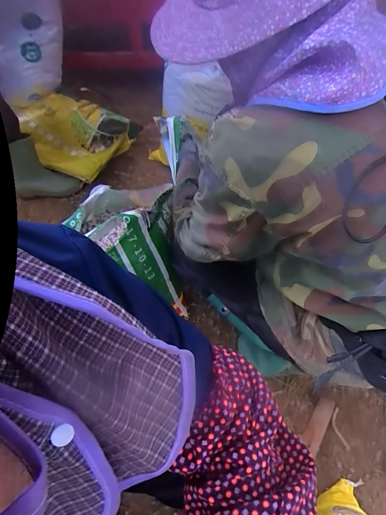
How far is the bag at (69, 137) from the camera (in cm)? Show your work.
Edge pixels: (17, 109), (117, 155)
Real size: about 38.0 cm
Apparent size = sqrt((117 - 17)^2 + (155 - 109)^2) = 110 px
Focal length: about 300 px
Distance from the camera = focal length * real size / apparent size = 300 * 38.0 / 110 = 103.6 cm
